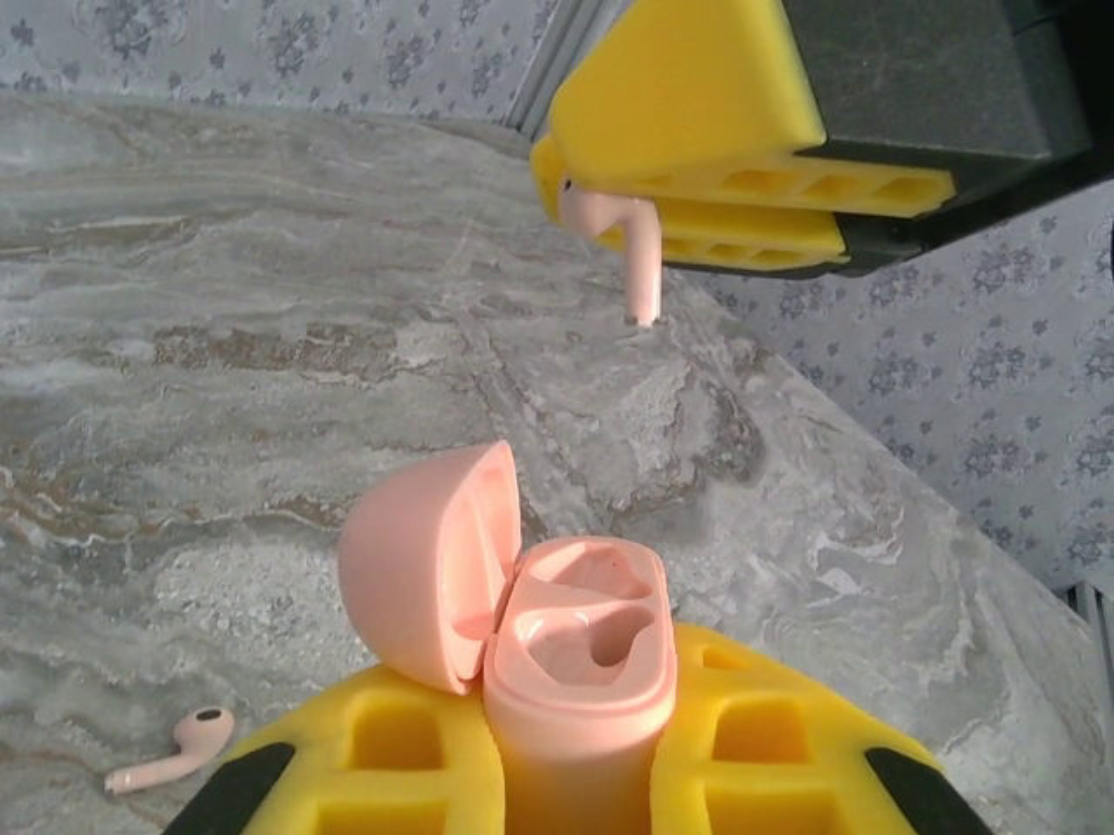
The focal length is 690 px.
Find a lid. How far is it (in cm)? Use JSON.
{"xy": [430, 543], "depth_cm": 6.6}
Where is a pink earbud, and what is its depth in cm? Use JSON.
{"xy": [202, 731], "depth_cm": 19.1}
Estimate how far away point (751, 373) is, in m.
0.578
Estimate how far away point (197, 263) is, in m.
0.343
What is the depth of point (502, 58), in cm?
69.2
